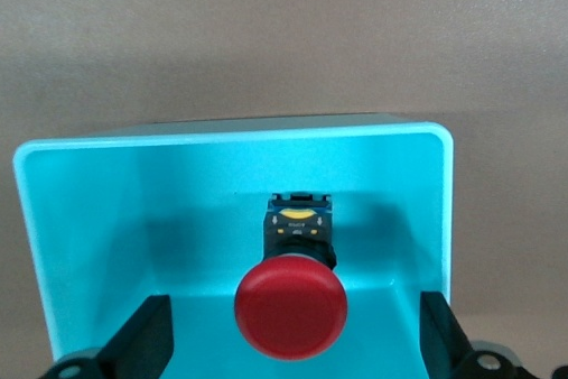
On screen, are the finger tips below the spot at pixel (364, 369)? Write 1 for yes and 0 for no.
0.
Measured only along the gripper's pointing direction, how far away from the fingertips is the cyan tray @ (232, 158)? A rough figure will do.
Approx. 2 in.
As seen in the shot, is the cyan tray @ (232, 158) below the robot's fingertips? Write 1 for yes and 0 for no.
0.
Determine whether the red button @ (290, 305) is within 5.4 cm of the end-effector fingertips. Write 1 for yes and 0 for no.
1
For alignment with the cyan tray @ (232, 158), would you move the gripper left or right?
Left!
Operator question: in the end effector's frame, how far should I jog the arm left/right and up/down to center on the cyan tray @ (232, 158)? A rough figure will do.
Left 1 in and up 2 in.
